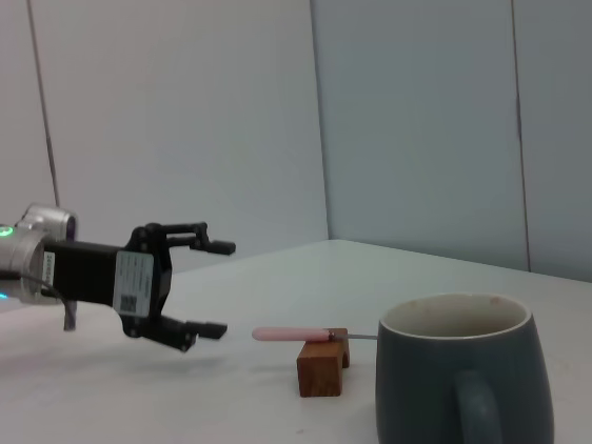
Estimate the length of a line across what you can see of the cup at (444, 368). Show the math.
Physical span ≈ 8.4 cm
Edge pixels: (376, 368), (545, 368)
Span in pixels = 545 - 376 = 169 px
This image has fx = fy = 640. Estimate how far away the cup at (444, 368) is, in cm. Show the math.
Depth = focal length · physical span / span in pixels = 640 · 8.4 / 169 = 31.8 cm
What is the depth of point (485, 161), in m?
0.804
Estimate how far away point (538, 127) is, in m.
0.733
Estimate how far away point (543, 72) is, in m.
0.718
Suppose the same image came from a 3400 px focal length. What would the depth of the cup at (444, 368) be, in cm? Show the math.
Depth = focal length · physical span / span in pixels = 3400 · 8.4 / 169 = 169.0 cm
